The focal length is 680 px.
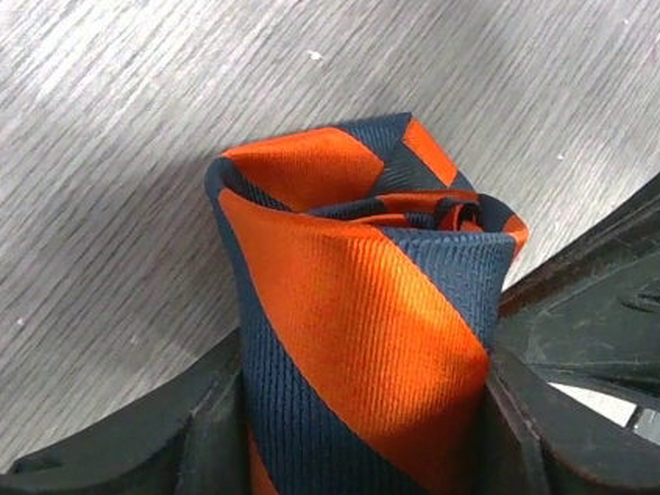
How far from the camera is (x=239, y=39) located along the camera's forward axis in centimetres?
15.1

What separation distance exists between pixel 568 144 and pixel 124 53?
0.150 meters

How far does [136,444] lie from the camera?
0.081 metres

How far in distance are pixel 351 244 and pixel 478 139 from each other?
11.8cm

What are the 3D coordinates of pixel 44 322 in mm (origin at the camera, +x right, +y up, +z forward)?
(-57, -15, 139)

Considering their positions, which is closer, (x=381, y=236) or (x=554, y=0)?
(x=381, y=236)

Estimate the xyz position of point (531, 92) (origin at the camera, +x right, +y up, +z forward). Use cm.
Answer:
(6.4, 4.9, 20.9)

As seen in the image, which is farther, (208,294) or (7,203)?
(208,294)

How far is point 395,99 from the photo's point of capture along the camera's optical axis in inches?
7.07

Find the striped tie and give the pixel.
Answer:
(365, 344)

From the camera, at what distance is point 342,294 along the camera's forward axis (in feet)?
0.313

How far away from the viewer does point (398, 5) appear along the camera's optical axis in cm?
17.4

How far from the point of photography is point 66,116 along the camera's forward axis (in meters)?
0.134

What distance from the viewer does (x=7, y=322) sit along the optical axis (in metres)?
0.135

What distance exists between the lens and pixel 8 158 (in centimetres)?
13.0

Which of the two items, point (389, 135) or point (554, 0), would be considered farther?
point (554, 0)

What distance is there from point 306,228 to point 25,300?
7.1 centimetres
